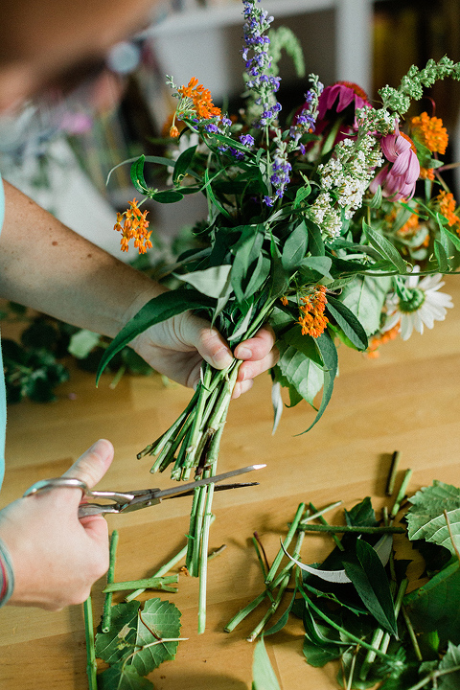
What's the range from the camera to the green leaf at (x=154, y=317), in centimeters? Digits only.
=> 57.2
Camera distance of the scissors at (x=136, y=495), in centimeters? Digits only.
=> 60.0
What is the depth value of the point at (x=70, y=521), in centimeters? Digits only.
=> 54.4
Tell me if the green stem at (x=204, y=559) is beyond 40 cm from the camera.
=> yes
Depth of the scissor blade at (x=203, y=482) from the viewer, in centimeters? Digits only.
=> 60.3
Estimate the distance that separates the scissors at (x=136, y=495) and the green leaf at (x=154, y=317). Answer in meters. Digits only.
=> 0.141
